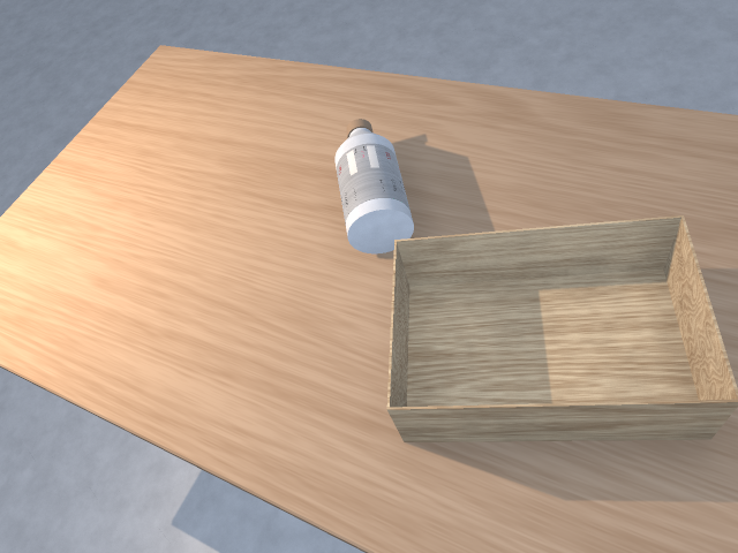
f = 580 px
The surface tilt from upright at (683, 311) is 0 deg.
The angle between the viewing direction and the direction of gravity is 36 deg.
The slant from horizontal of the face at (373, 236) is 90 deg.
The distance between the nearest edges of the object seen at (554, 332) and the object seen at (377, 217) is 4.7 cm.
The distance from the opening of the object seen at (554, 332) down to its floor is 7.4 cm.
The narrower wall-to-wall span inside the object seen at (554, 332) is 15.3 cm.
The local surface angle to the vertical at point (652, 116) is 90 deg.
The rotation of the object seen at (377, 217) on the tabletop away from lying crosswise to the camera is 81 deg.
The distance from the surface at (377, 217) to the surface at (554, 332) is 19.4 cm.
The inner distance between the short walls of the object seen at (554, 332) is 23.1 cm.
